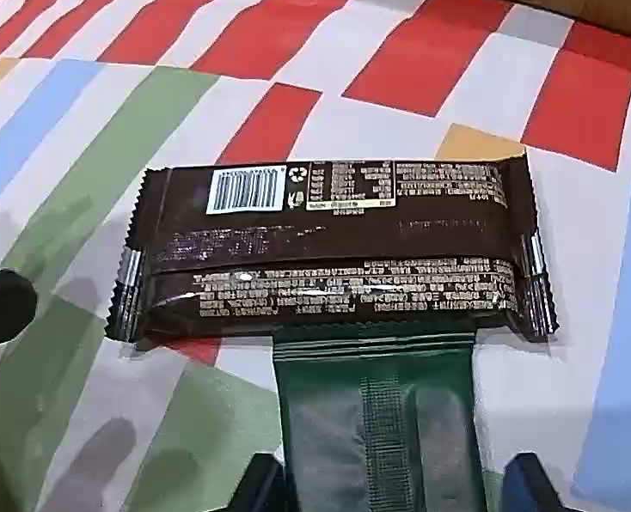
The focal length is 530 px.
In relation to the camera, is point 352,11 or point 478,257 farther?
point 352,11

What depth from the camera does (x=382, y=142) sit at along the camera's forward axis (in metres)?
0.182

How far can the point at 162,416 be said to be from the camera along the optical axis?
14.1 cm

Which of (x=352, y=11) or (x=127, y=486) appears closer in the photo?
(x=127, y=486)

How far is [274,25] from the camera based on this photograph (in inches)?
9.10

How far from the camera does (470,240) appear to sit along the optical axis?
13.8 cm

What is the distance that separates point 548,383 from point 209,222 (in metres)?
0.107

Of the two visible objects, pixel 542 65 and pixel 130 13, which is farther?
pixel 130 13

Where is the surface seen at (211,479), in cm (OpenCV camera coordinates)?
(-2.9, 5.8, 13.0)

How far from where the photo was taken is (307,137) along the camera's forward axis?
0.188 m

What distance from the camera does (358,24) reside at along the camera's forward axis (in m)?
0.223

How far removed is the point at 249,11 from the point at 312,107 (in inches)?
3.36

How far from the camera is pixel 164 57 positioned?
0.231 m

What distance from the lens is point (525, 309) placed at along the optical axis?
13.0 cm

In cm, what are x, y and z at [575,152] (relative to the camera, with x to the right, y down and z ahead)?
(9.1, -3.9, 17.0)

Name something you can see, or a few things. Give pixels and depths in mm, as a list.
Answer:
- green snack pack (390, 504): 110 mm
- dark brown snack pack (330, 251): 143 mm

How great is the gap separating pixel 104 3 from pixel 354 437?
0.950 ft

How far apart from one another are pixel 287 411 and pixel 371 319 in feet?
0.104
